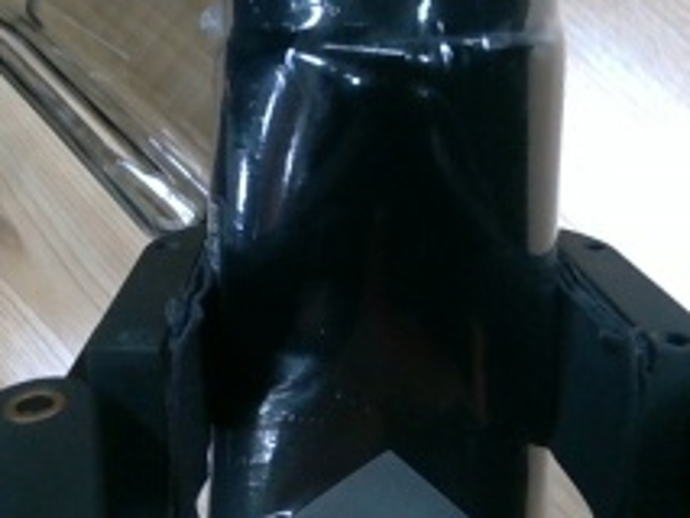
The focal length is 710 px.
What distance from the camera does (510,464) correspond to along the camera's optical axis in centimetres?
8.3

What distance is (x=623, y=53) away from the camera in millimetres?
204

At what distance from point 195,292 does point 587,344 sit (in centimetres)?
4.6

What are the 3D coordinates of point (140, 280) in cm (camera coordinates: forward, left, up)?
(8.5, 2.5, -0.3)

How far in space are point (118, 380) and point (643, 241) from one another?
167mm

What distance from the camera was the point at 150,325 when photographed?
0.074 meters

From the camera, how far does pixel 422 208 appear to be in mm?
76

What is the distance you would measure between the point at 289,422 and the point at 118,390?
20 millimetres

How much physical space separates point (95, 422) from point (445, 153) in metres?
0.044

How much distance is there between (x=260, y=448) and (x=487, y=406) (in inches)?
1.03

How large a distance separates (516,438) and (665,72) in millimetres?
155

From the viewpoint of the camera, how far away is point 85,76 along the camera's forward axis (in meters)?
0.250

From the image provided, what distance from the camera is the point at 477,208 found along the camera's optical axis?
0.251ft

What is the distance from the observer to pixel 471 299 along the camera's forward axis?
7.9 centimetres

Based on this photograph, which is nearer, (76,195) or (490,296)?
(490,296)

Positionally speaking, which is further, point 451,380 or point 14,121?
point 14,121

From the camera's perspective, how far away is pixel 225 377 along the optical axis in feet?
0.273

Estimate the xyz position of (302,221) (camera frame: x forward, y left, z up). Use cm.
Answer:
(7.7, 0.5, 0.4)

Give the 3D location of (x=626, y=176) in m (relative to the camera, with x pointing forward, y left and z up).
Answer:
(0.201, -0.079, 0.023)

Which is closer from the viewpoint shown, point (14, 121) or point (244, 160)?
point (244, 160)

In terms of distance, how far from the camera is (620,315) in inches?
3.13
